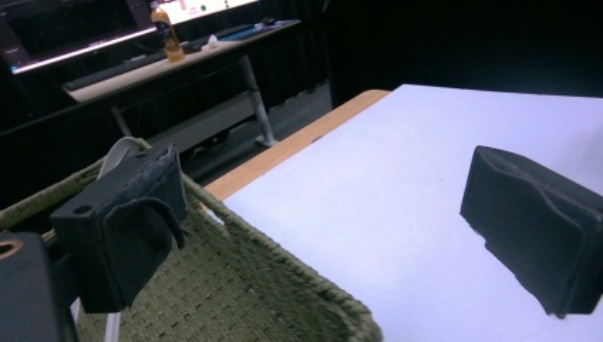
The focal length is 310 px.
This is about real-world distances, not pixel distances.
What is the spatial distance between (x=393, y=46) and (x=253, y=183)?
973 millimetres

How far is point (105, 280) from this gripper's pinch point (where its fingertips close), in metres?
0.073

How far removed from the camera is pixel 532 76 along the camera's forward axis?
79.7cm

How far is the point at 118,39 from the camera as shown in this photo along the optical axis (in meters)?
1.585

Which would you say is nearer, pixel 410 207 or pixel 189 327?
pixel 189 327

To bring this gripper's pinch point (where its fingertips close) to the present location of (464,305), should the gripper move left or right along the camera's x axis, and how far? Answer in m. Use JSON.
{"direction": "right", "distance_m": 0.123}

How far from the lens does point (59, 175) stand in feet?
4.739

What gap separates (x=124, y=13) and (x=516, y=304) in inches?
76.43

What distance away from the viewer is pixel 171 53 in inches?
47.70

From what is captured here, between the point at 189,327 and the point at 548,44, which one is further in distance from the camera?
the point at 548,44

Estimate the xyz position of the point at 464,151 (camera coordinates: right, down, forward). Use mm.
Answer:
(229, -27, 433)

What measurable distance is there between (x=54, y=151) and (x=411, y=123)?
1.586m

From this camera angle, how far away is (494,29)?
836mm

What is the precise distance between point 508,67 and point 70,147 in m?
1.774

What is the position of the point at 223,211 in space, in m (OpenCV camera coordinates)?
(-0.057, 0.030, 0.227)

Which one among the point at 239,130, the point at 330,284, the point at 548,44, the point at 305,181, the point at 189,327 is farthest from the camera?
the point at 239,130

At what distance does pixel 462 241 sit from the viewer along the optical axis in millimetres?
303

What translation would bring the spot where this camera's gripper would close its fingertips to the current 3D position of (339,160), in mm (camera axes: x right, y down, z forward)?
(49, -19, 374)

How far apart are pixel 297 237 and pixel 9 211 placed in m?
0.318

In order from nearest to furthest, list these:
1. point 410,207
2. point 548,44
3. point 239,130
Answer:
point 410,207
point 548,44
point 239,130

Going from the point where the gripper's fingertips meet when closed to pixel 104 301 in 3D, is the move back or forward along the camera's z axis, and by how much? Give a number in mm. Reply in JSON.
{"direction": "back", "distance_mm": 47}

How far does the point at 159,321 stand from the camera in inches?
11.62

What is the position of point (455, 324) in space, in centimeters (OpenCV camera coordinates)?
(12.0, 11.9, 23.9)

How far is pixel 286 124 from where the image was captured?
228.3cm

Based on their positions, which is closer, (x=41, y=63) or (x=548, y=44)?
(x=548, y=44)

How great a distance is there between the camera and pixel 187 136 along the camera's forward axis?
1743 millimetres

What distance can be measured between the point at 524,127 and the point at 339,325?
1.474 ft
